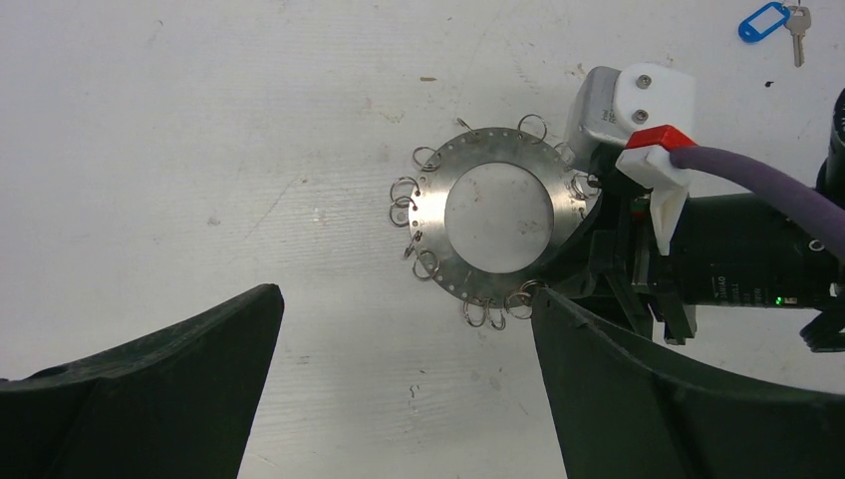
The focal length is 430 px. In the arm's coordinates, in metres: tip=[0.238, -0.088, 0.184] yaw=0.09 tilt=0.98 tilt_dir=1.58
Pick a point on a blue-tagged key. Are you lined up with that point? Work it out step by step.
Blue-tagged key: pixel (758, 32)
Spot straight below the gripper: (387, 287)
Gap right in the image ≈ 0.314 m
Gap up in the image ≈ 0.220 m
Image right, in the arm's axes = (cos(yaw), sin(yaw)) = (cos(0.09), sin(0.09)) = (0.996, 0.090)
Image up, in the arm's axes = (-sin(yaw), cos(yaw)) = (-0.090, 0.996)
Move = gap right × image right + gap up × image up = 0.314 × (0.996, 0.090) + 0.220 × (-0.090, 0.996) = (0.293, 0.247) m
Target = tip + move = (0.238, -0.088) + (0.293, 0.247) = (0.531, 0.159) m
Distance to move = √(0.293² + 0.247²) = 0.383 m
Lined up (within 0.02 m)? 0.383 ≥ 0.02, so no
